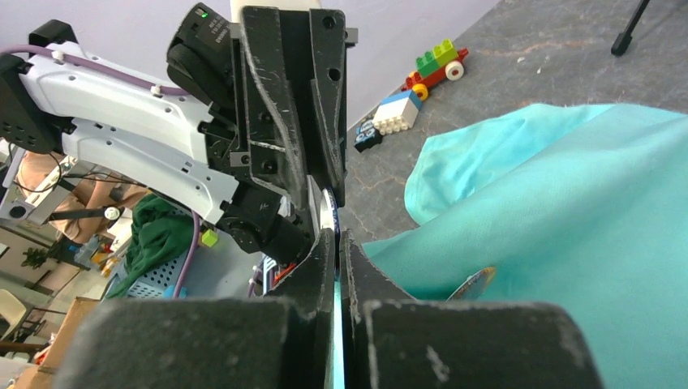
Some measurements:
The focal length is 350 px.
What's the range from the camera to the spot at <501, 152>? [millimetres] Seen from the camera, the spot at <501, 152> lies at a depth of 372 mm.
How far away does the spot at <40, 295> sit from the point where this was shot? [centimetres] The spot at <40, 295> sits 490.4 cm from the camera.
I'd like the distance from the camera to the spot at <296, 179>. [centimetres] From the lens, the spot at <296, 179> is about 16.8 cm away.
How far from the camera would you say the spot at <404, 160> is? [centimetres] Looking through the camera, the spot at <404, 160> is about 52.7 cm away.
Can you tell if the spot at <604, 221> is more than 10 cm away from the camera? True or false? true
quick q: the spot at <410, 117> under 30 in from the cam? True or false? true
